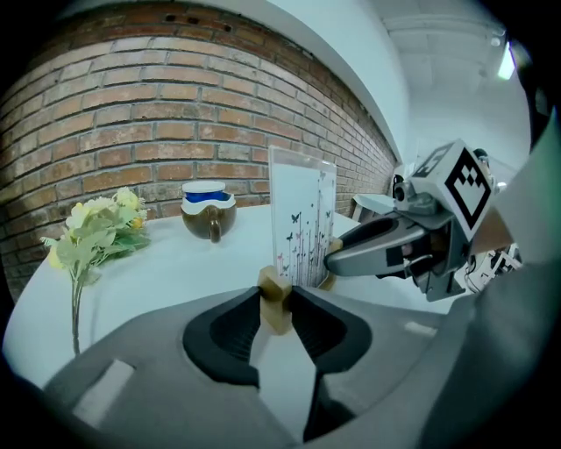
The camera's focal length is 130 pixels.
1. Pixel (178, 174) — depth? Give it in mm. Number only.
317
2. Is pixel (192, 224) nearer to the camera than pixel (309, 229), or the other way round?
pixel (309, 229)
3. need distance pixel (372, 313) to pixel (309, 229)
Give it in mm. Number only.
76
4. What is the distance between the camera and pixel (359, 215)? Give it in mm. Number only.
1134
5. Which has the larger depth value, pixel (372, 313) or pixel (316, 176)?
pixel (316, 176)
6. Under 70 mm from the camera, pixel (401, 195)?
Nope
